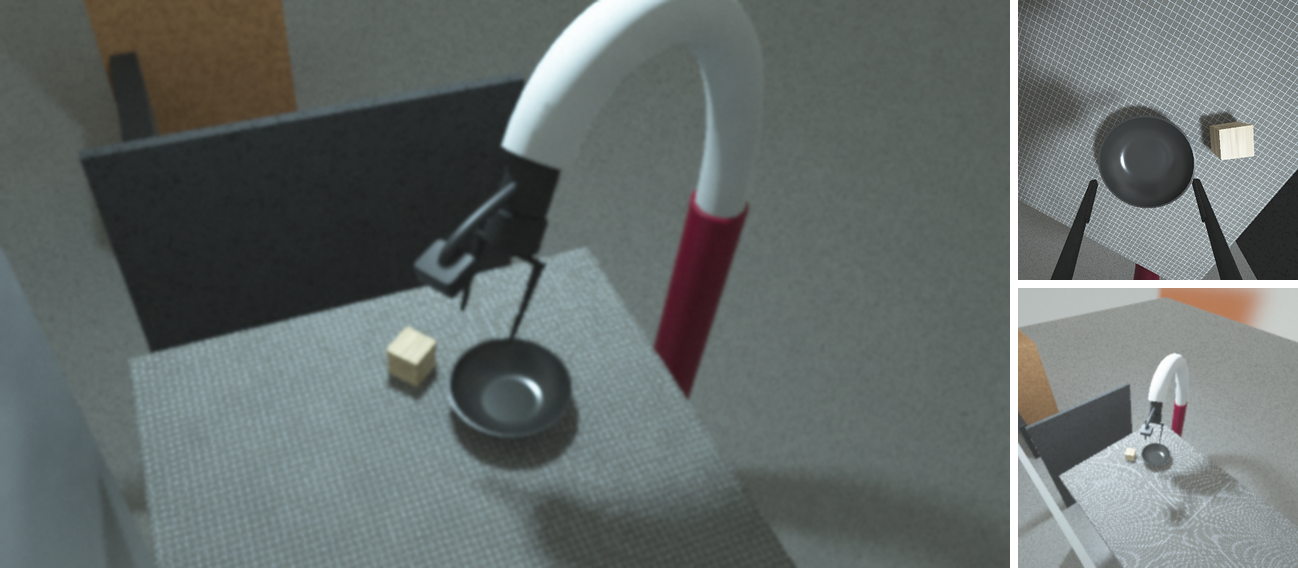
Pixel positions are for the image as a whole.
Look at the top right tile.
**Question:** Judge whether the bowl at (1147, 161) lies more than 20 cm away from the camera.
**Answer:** Yes

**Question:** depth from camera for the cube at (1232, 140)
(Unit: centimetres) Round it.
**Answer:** Close to 24 cm.

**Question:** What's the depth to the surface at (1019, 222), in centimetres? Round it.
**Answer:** Looks like 121 cm.

